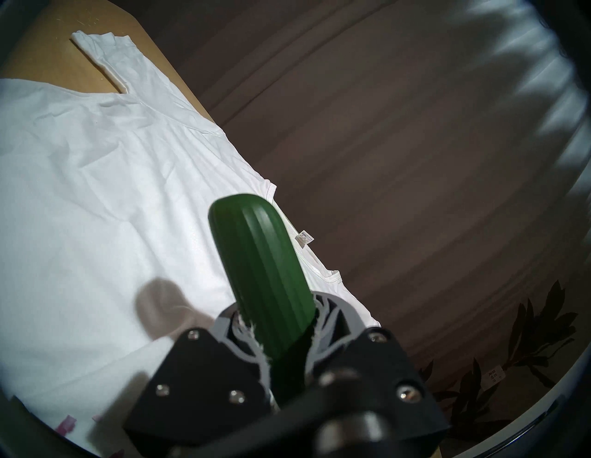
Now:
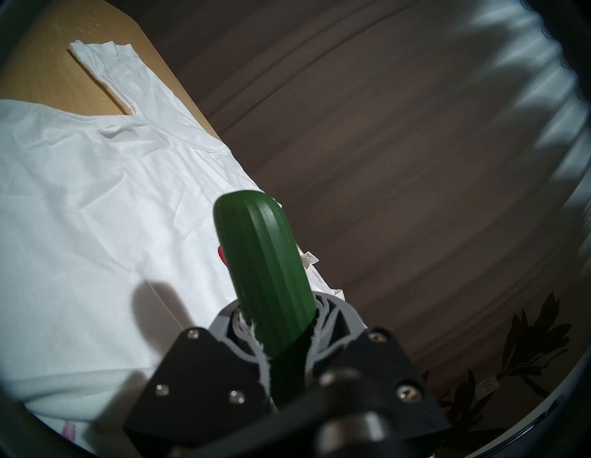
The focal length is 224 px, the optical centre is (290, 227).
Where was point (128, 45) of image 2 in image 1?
[127, 37]
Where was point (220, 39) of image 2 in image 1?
[218, 32]
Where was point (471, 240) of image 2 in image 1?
[473, 227]
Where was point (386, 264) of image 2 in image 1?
[387, 252]
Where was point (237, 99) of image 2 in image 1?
[236, 90]
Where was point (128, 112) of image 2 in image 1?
[122, 90]
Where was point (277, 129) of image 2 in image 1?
[276, 119]
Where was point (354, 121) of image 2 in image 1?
[352, 109]
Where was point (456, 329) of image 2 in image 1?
[459, 317]
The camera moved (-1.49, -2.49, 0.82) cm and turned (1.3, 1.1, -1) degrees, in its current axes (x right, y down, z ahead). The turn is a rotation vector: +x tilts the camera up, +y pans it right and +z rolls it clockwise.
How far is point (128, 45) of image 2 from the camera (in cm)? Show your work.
Same point in image 1: (127, 37)
Lens distortion: too large to triangulate
Depth by eye ≈ 24.5 cm
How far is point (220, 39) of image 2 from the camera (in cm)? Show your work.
Same point in image 1: (218, 32)
Lens distortion: too large to triangulate
Depth by eye ≈ 85.4 cm
